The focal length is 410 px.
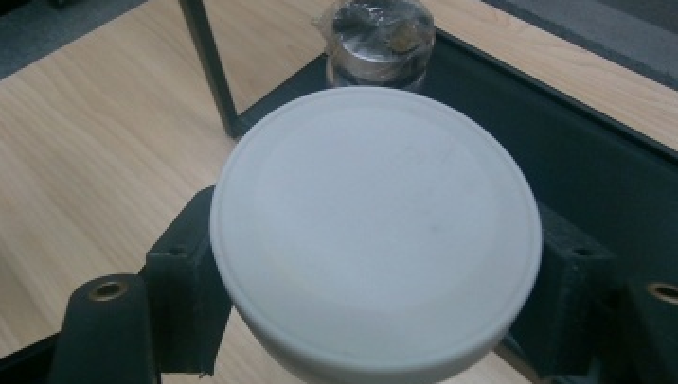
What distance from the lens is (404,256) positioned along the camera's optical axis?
0.248 feet

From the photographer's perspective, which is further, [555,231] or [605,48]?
[605,48]

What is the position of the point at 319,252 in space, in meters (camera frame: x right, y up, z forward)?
(-0.004, -0.011, 0.075)

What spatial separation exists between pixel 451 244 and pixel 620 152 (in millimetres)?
322

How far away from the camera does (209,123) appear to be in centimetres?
37.3

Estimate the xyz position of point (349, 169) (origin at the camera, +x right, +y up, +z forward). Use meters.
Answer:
(0.002, 0.005, 0.085)

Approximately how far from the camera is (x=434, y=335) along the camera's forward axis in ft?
0.223

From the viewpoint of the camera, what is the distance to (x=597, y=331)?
0.075m

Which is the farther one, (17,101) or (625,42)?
(625,42)

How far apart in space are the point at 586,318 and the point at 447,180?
0.035 metres

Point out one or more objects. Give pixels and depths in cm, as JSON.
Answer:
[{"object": "white-lidded jar", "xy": [375, 239], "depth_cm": 7.7}]

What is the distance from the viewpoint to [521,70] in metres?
0.381

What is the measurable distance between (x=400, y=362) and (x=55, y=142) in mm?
403

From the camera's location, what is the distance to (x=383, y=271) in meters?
0.074

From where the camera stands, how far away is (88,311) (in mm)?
61

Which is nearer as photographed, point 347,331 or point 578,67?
point 347,331

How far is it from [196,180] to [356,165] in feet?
0.925

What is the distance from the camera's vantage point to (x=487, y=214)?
0.081m
